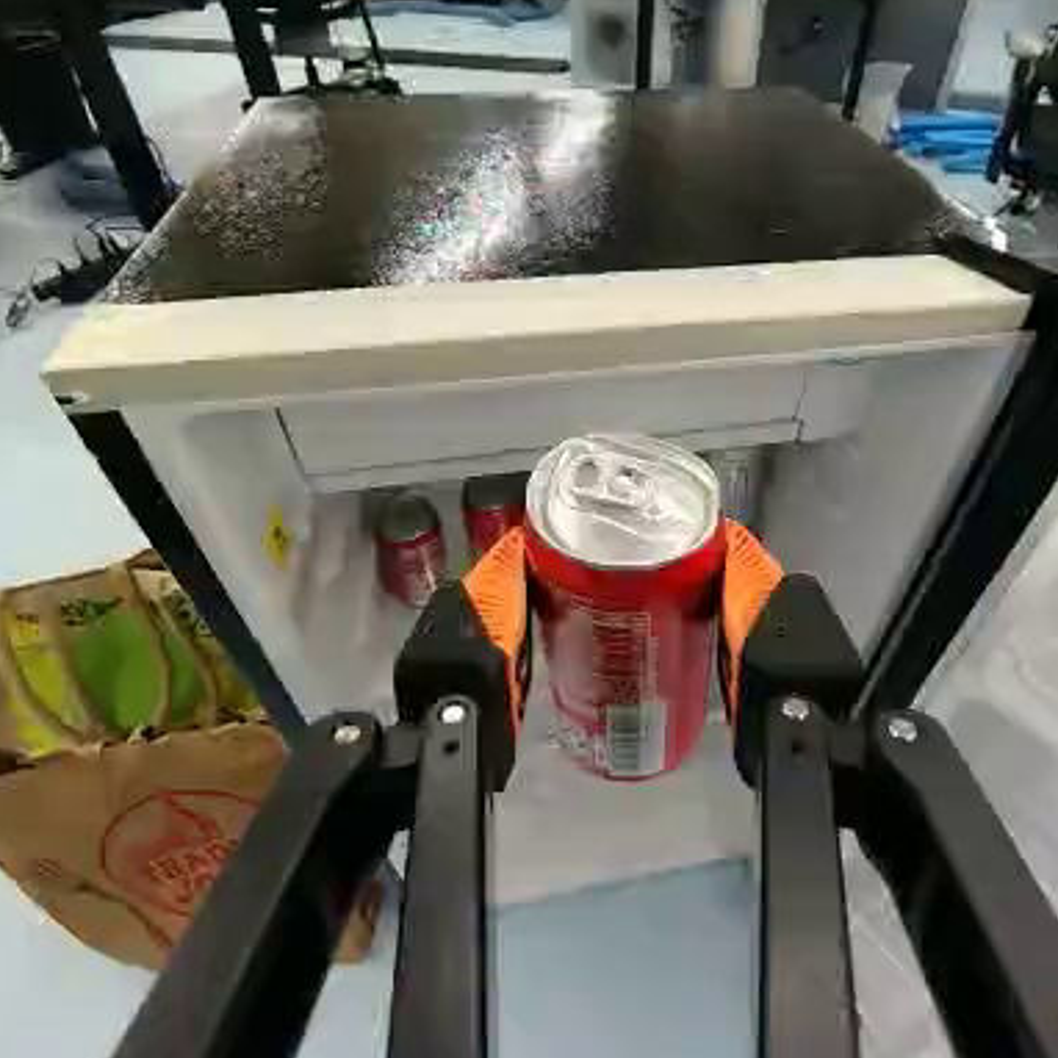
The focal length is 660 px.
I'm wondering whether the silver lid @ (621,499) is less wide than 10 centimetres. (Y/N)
Y.

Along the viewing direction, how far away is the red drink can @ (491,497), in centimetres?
61.5 centimetres.

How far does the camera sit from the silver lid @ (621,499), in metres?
0.179 metres.

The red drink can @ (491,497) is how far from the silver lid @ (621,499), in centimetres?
45.4 centimetres.

